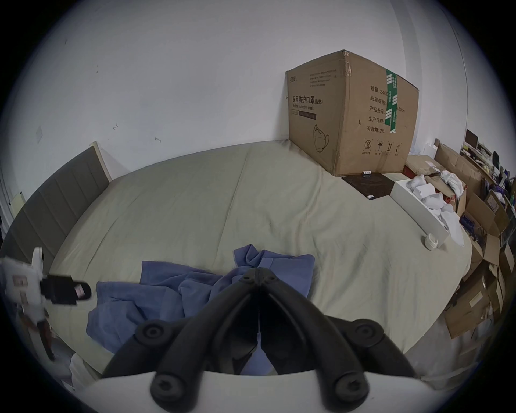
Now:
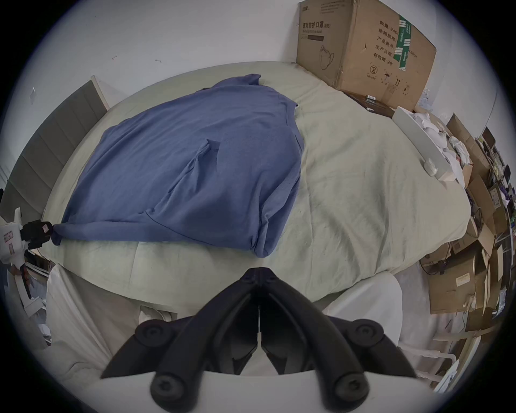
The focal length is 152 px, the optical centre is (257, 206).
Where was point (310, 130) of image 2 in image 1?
[323, 260]
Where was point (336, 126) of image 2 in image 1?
[345, 244]
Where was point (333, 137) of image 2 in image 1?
[344, 262]
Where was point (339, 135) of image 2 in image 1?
[349, 256]
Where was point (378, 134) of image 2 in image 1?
[382, 232]
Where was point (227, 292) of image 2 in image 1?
on the gripper
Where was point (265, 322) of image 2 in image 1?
on the gripper
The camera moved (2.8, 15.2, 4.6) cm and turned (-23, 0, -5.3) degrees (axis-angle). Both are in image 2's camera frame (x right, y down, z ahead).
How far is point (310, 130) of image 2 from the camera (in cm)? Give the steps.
Same point in image 1: (323, 260)
Lens distortion: too large to triangulate
Estimated depth ~ 26.3 cm
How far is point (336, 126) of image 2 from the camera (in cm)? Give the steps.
Same point in image 1: (345, 244)
Lens distortion: too large to triangulate
Estimated depth ~ 27.5 cm
